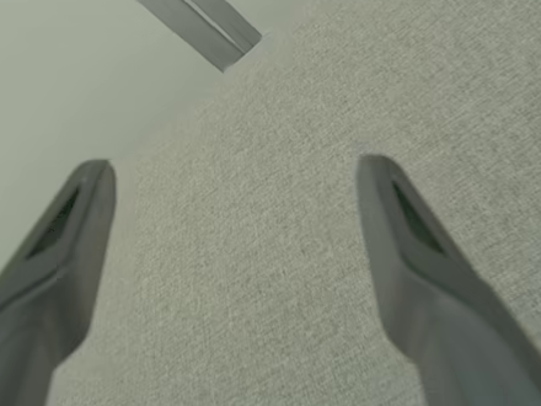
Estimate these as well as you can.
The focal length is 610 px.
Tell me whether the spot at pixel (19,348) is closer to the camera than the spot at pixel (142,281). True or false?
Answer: true
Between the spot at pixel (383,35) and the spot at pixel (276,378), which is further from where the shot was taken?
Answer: the spot at pixel (383,35)
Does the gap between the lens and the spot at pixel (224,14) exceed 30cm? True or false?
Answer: true
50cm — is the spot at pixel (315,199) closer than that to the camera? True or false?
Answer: true
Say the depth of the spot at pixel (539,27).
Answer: around 25.3cm
